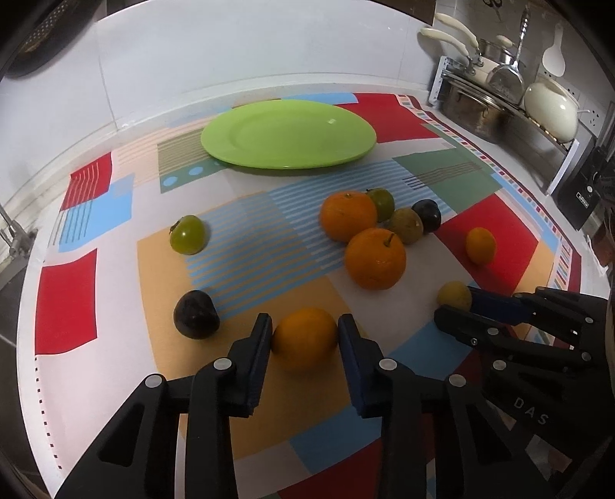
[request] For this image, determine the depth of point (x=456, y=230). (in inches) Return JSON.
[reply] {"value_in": 7.6}
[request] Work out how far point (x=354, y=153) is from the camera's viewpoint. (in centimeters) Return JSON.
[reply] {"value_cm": 22.0}
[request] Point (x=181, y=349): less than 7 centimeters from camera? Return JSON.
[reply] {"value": false}
